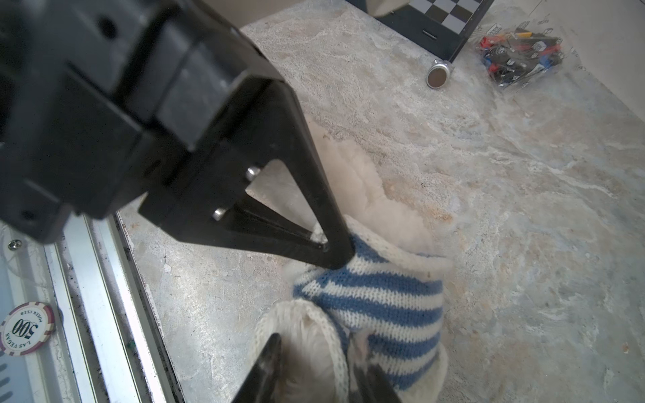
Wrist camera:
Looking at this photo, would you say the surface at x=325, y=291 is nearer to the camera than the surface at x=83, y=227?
Yes
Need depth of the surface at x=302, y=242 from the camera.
106 millimeters
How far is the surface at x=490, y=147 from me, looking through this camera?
309 millimeters
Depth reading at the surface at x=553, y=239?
275 millimeters
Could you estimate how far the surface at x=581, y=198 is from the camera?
296 millimeters
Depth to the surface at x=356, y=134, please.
297 millimeters
